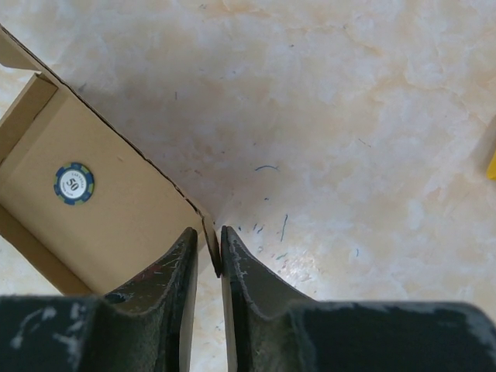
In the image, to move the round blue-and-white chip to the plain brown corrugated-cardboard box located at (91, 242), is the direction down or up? Down
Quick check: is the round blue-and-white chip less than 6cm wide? Yes
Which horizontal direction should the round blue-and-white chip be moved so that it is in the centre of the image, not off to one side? Right
